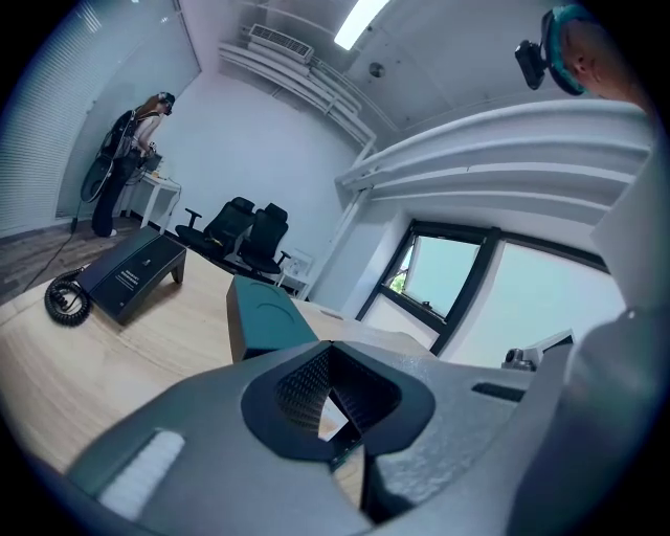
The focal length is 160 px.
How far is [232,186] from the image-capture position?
1.880 m

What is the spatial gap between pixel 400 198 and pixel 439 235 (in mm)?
640

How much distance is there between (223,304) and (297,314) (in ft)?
0.612

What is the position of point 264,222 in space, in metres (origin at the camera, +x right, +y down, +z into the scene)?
(-0.965, -0.594, 2.047)

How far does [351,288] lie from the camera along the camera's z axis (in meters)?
1.763

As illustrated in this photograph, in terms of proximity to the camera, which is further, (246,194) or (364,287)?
(246,194)

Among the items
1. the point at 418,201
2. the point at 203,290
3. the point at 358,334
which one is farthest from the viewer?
the point at 418,201

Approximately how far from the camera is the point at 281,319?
302 millimetres

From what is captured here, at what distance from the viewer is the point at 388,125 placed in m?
1.877

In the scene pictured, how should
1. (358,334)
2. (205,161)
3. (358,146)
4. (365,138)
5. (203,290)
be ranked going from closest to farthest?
(203,290) < (358,334) < (205,161) < (365,138) < (358,146)

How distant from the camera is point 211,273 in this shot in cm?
42.3

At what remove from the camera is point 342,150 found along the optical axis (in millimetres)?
2316

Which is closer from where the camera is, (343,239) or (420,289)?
(420,289)

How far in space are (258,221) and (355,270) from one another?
1448 mm

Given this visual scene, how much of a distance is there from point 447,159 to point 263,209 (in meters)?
2.149

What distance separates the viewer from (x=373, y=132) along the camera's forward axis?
6.176 ft

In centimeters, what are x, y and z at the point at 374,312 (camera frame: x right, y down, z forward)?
(46.9, 55.3, 177.5)

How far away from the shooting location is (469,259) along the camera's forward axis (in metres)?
1.210

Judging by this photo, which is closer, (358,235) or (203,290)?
(203,290)

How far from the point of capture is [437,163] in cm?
100.2

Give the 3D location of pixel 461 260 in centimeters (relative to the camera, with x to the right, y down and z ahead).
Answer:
(123.5, -5.0, 129.8)

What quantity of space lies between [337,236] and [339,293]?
0.804 meters

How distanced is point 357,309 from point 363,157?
2048mm
